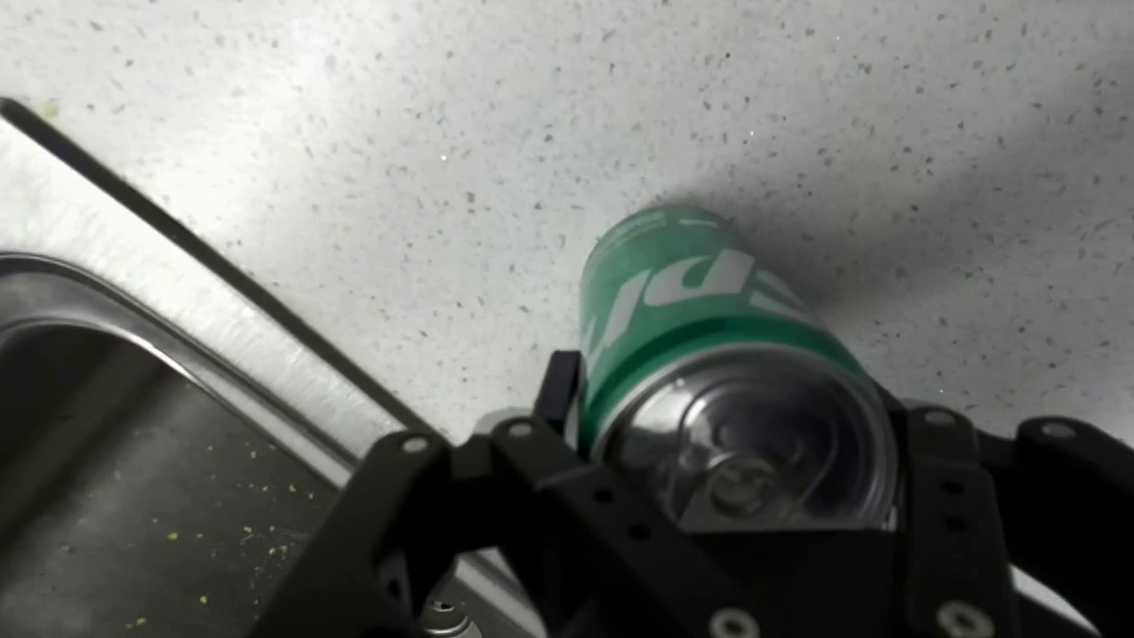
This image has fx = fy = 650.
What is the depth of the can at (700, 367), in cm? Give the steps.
Actual size: about 5.5 cm
Opposite edges: (584, 368), (861, 366)
Size in pixels = sqrt((861 - 584)^2 + (368 - 366)^2) = 277 px
Depth = focal length * actual size / size in pixels = 650 * 5.5 / 277 = 12.9 cm
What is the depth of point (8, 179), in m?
0.207
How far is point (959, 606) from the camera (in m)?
0.073
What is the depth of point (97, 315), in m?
0.228
